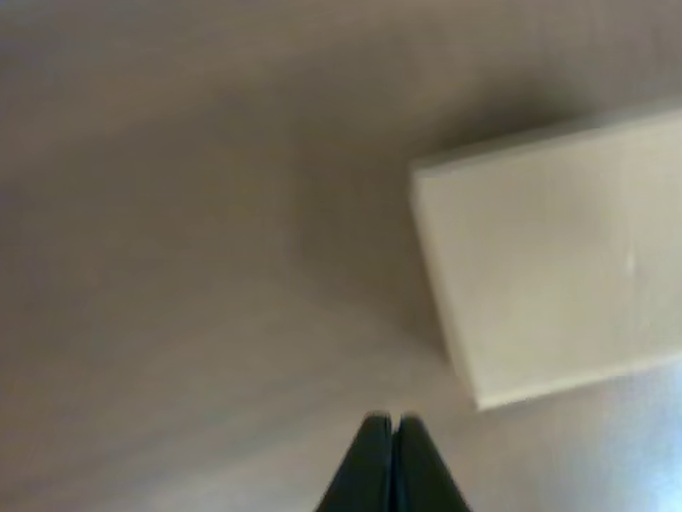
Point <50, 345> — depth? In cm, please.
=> Around 41.6 cm.
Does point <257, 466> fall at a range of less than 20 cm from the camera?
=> No.
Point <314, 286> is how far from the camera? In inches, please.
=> Around 15.6 in.
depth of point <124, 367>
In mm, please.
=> Around 409 mm.
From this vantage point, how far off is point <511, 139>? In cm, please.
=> Around 38.2 cm.
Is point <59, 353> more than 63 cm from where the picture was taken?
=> No.
